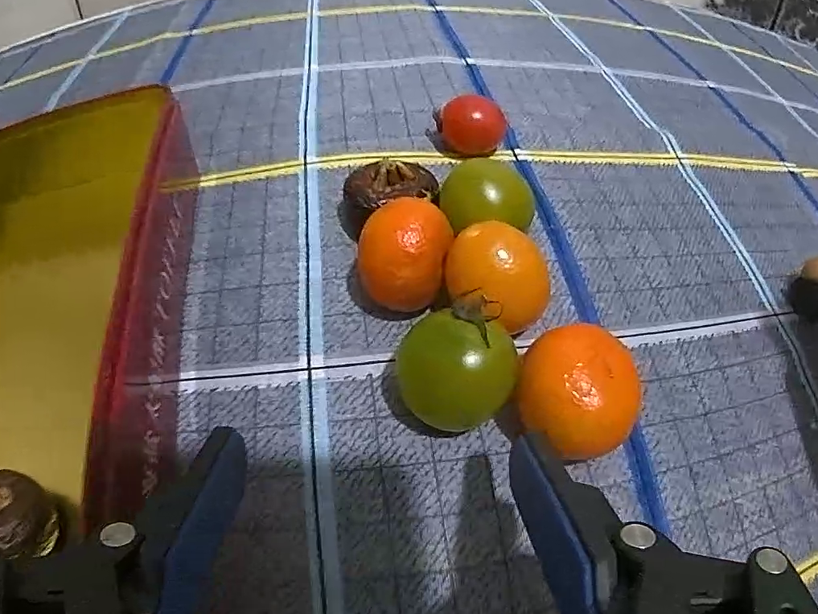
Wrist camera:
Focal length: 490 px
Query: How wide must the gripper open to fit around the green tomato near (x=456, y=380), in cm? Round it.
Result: 3 centimetres.
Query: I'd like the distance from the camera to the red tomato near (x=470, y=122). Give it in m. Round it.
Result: 0.21 metres.
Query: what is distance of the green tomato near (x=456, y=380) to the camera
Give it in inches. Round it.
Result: 5 inches.
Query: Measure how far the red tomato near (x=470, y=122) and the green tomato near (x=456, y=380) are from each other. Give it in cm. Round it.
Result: 14 centimetres.
